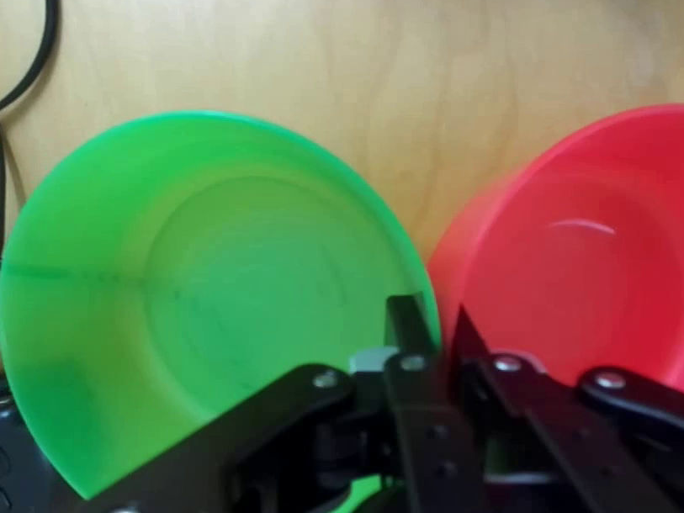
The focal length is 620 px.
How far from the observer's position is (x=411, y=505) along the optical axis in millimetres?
80

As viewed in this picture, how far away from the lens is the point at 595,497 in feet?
0.275

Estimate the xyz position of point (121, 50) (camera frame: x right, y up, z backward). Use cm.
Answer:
(-7.7, 7.2, -21.3)

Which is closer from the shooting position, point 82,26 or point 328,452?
point 328,452

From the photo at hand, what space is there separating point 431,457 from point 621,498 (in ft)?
0.083

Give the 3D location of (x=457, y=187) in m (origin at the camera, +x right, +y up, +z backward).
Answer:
(0.038, 0.023, -0.209)

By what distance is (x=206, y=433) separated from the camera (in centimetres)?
10.2

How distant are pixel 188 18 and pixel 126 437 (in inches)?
5.51

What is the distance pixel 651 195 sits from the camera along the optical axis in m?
0.191

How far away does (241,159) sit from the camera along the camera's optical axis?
18.2 cm

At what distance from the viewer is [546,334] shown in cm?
20.7

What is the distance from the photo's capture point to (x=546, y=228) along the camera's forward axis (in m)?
0.200

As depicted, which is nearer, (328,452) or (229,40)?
(328,452)

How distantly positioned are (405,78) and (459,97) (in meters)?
0.019

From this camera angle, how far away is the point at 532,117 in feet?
0.665

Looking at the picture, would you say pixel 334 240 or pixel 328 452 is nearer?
pixel 328 452

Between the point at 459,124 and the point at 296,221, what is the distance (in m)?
0.063

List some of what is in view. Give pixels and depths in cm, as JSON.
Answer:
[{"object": "pink bowl", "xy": [639, 258], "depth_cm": 20.1}, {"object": "green bowl", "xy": [219, 279], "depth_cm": 20.4}]
